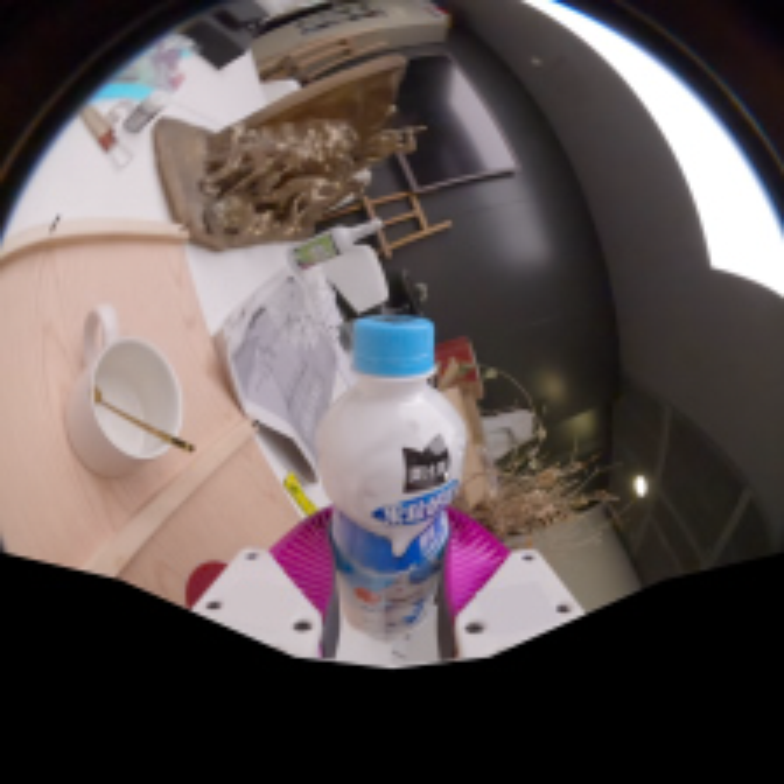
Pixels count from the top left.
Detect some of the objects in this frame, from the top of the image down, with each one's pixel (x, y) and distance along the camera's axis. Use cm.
1. small wooden easel: [365, 204], 199.2 cm
2. yellow marker: [292, 484], 41.5 cm
3. red round object: [204, 575], 20.6 cm

